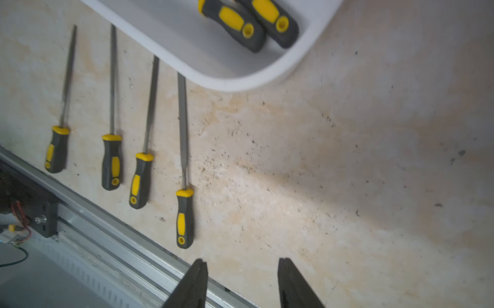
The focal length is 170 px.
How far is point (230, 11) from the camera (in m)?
0.124
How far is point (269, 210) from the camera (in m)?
0.162
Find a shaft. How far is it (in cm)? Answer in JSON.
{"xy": [69, 69], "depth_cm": 20.6}
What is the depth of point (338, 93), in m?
0.128
